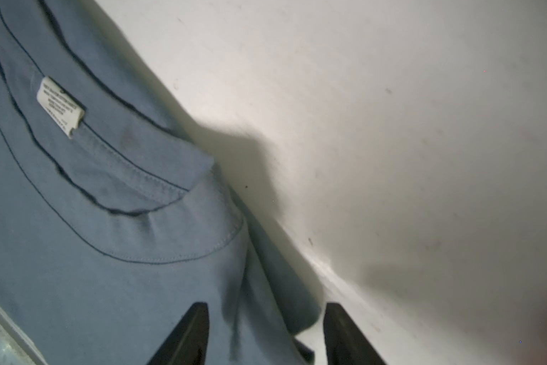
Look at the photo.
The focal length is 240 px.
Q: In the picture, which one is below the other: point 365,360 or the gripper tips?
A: In the picture, point 365,360 is below the gripper tips.
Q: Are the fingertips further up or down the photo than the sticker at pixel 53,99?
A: The fingertips are further down in the photo.
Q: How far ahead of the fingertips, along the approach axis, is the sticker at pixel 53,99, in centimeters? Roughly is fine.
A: Still 6 cm.
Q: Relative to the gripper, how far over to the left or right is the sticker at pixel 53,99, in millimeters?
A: My estimate is 107 mm to the left.
